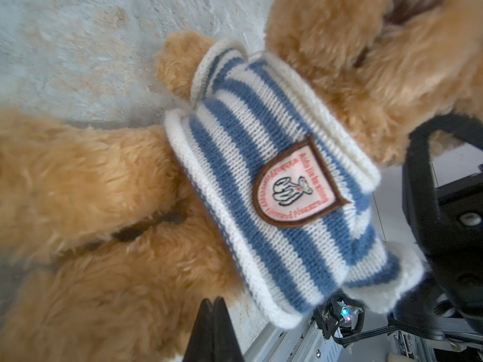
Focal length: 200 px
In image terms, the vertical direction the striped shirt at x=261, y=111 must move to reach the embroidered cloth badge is down.
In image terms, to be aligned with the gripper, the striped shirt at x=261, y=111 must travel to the left.
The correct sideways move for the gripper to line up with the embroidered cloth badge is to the right.
